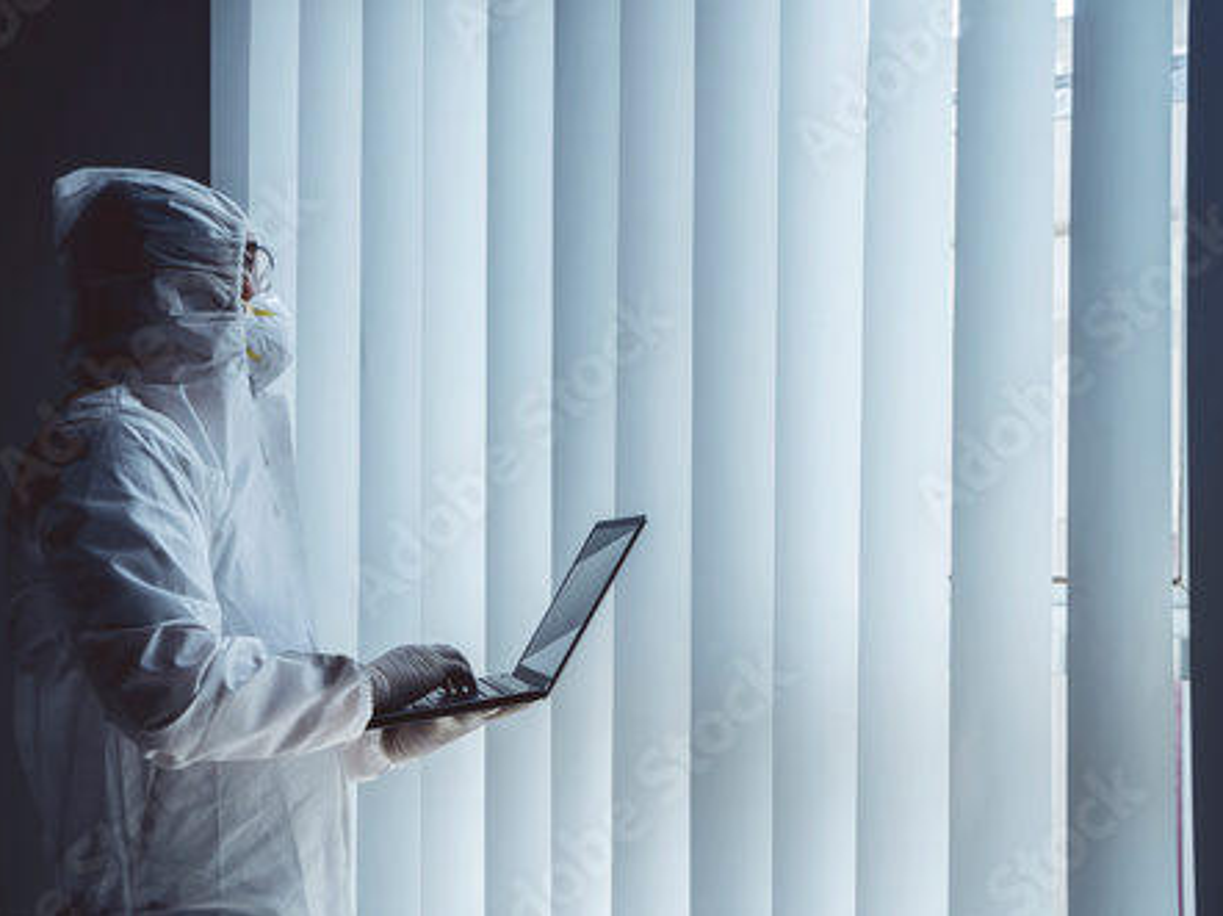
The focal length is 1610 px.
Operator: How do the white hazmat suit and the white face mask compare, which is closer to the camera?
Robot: the white hazmat suit
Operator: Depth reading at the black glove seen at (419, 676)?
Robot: about 1.88 meters
